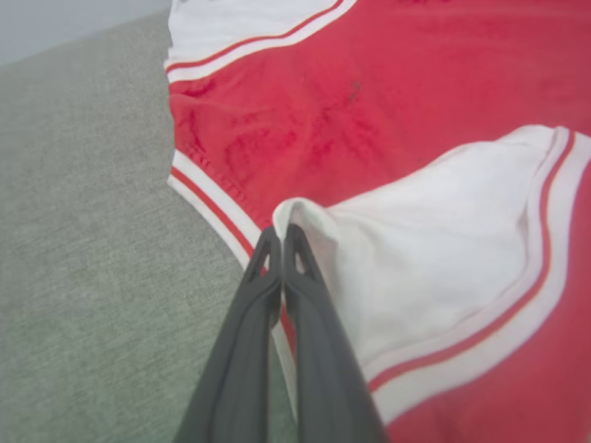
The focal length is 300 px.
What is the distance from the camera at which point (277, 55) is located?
185mm

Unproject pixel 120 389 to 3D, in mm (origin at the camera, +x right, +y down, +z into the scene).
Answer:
(-63, 61, 108)

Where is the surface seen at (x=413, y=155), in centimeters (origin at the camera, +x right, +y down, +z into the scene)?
(5.9, -3.3, 14.8)

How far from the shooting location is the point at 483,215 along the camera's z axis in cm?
12.7

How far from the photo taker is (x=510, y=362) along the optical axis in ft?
0.350

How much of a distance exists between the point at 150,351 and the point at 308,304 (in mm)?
76

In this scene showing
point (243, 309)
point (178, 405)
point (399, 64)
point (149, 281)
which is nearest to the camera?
point (243, 309)

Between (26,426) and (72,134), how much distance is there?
0.145 metres

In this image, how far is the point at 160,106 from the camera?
0.176 meters

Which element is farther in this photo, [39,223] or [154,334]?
[39,223]

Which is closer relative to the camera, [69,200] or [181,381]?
[181,381]

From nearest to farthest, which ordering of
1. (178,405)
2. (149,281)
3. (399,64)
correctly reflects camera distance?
(178,405) → (149,281) → (399,64)

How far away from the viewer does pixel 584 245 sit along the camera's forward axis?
0.121 meters

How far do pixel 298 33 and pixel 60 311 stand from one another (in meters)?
0.208

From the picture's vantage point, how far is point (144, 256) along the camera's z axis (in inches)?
5.15

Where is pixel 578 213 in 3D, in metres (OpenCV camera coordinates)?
(0.125, -0.003, 0.126)

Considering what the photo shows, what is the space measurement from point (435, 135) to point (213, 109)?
11.9cm

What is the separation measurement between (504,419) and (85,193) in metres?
0.200

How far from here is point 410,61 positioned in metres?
0.183

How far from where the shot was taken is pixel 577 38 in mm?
189

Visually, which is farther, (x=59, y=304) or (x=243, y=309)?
(x=59, y=304)

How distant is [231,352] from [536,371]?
113mm

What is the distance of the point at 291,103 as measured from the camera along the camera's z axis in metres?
0.164
